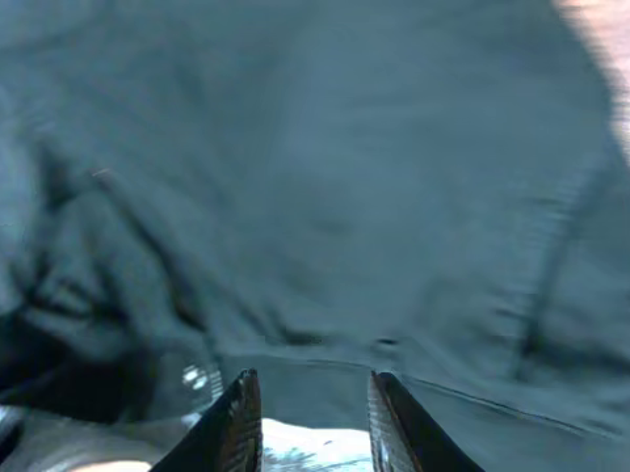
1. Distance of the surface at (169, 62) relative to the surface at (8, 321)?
Roughly 9.1 inches.
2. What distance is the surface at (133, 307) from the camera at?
It's about 11.0 inches away.
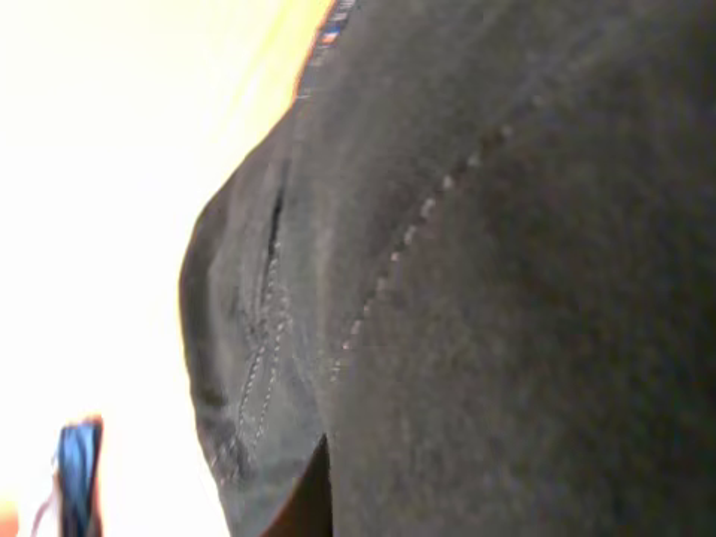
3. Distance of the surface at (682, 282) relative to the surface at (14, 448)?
Roughly 34.5 inches.
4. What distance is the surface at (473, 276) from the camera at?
It's about 2.4 inches away.
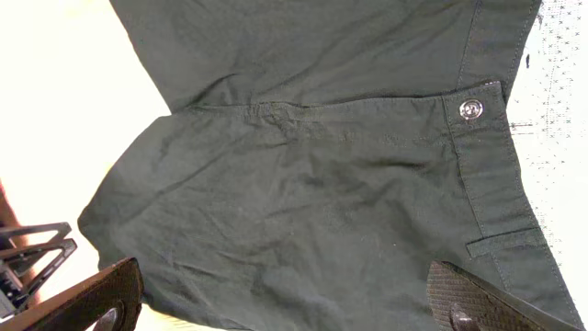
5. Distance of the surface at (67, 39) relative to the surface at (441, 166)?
Roughly 18.7 inches.
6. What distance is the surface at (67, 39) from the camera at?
It's about 15.4 inches away.
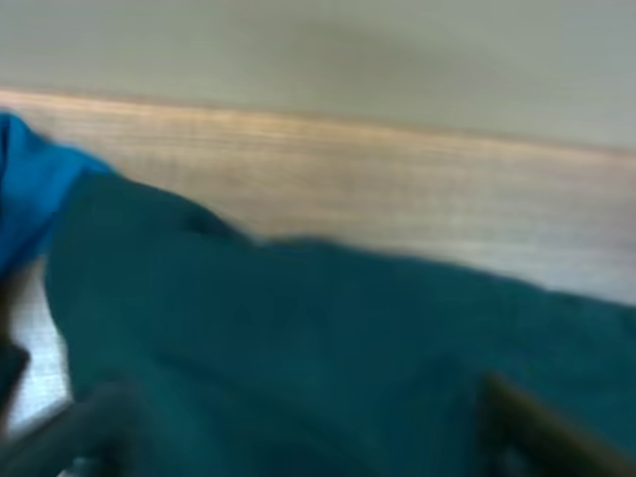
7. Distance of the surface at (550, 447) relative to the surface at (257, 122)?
Roughly 11.1 inches.
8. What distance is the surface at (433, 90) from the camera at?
It's about 12.3 inches away.
